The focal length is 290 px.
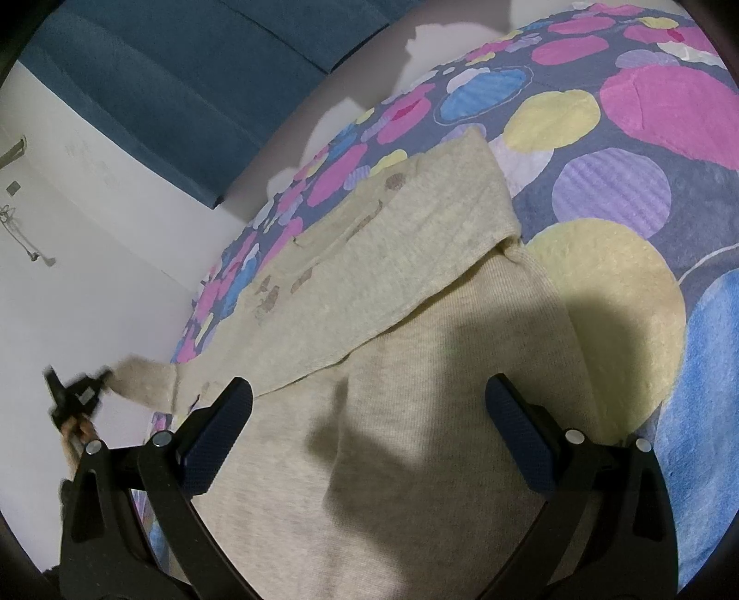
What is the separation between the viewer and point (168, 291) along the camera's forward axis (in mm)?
1112

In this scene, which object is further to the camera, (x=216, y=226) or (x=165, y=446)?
(x=216, y=226)

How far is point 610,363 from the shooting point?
72 millimetres

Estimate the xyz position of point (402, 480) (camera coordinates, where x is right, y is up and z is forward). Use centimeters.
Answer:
(1.4, -7.7, 10.4)

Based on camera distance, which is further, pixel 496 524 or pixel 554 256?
pixel 554 256

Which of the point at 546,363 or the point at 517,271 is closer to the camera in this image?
the point at 546,363

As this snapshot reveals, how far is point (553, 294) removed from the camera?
10.2cm

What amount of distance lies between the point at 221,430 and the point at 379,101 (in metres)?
0.75

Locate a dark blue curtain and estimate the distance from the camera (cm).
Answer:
[184,93], 47.1 cm

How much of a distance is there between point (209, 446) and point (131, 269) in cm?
142.4

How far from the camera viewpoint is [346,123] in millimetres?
641

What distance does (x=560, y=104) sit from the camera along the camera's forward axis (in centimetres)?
15.0

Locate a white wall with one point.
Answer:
(69, 276)

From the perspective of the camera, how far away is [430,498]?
0.301 ft

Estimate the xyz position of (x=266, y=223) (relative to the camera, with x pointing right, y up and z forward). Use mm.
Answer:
(-236, 179, 611)

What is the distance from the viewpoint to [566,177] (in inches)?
4.80

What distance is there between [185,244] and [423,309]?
117.5 centimetres

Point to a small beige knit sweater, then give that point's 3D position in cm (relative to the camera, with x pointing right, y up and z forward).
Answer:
(415,369), at (2.2, -3.3, 13.4)

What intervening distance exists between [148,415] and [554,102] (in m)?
1.38

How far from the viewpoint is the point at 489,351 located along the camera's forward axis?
4.48 inches
